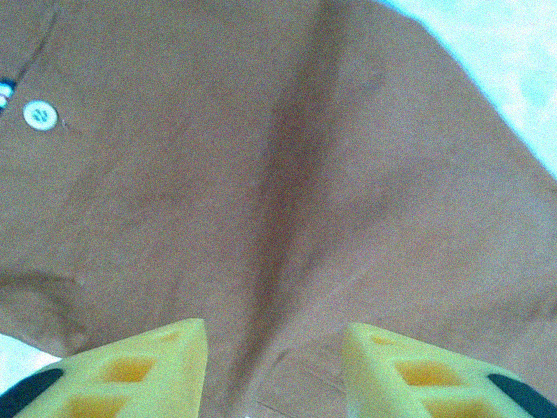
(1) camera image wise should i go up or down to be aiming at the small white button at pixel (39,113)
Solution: up
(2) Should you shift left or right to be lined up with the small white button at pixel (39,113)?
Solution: left
